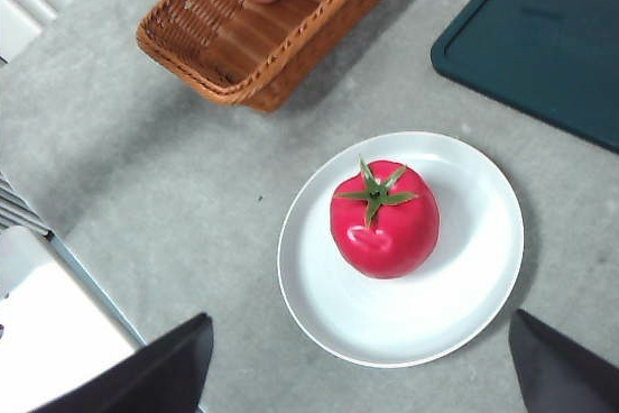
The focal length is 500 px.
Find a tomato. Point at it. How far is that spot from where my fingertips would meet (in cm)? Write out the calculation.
Where the fingertips would meet: pixel (364, 327), depth ~ 12.3 cm
Tomato: pixel (384, 220), depth ~ 33.3 cm
Ahead = object depth - fingertip depth = 33.3 - 12.3 = 21.0 cm
Right of the fingertips ~ 1.4 cm
Down from the fingertips ~ -2.0 cm
Straight-line distance = sqrt(ahead**2 + right**2 + down**2) = sqrt(21.0**2 + 1.4**2 + (-2.0)**2) = 21.1 cm
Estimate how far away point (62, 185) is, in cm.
54.7
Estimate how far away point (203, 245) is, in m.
0.45
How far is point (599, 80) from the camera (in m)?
0.39
